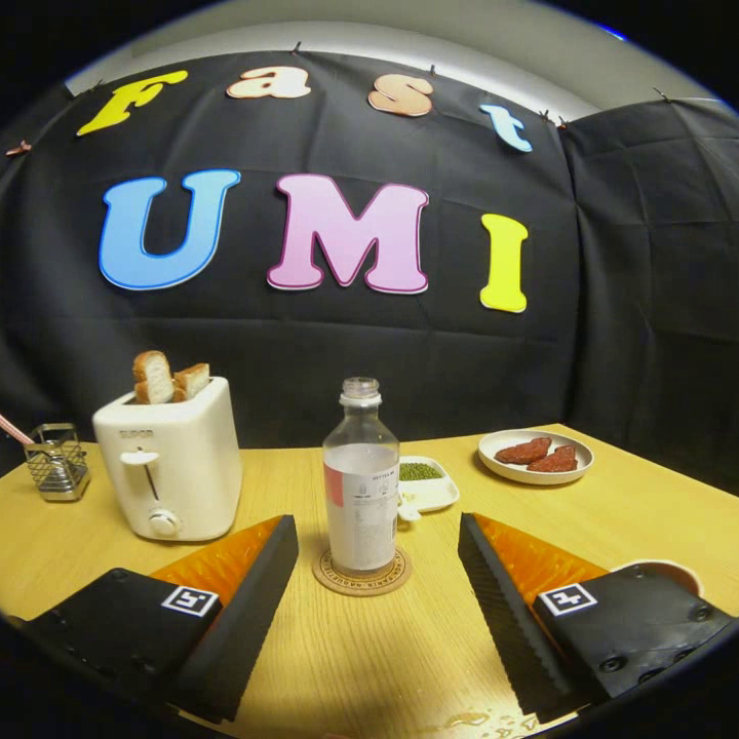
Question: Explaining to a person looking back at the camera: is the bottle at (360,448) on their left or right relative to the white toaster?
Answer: left

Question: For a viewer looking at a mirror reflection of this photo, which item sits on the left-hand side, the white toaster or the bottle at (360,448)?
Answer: the bottle

